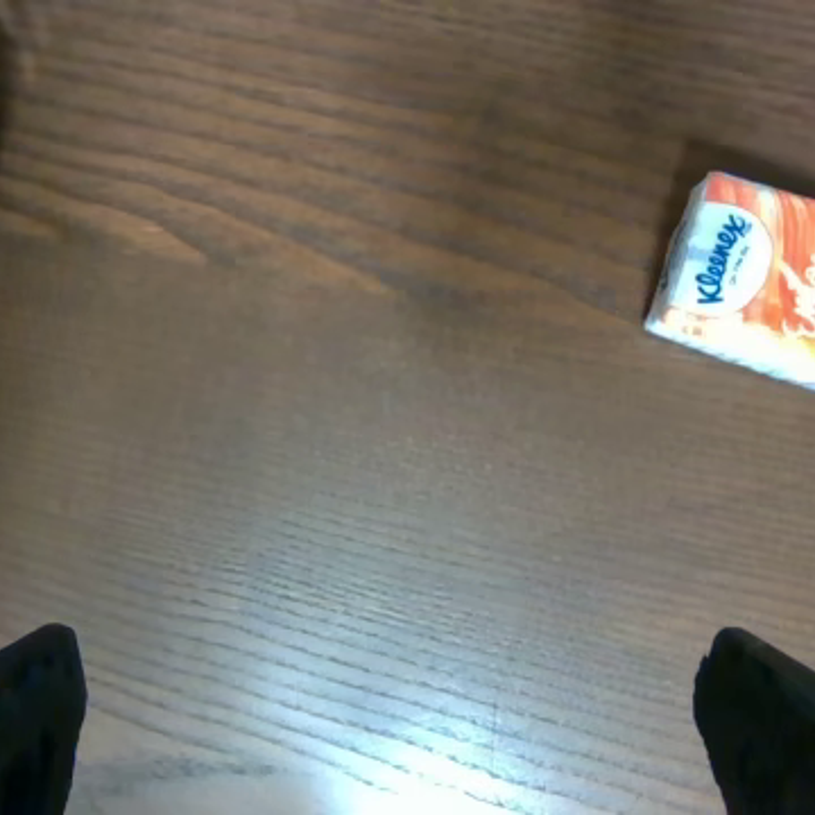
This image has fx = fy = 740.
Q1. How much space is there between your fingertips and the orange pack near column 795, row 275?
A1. Something like 20 centimetres.

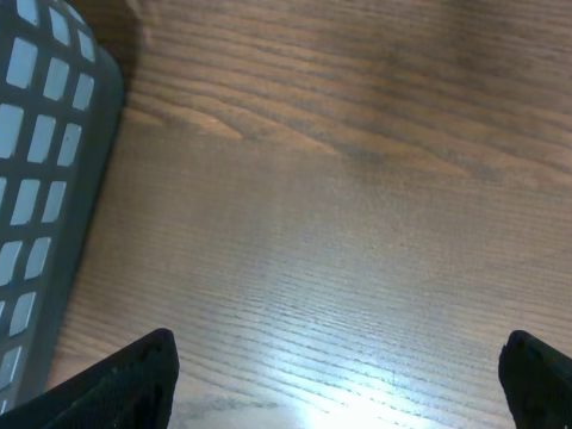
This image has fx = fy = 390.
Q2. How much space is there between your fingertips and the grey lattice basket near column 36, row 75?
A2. Something like 21 centimetres.

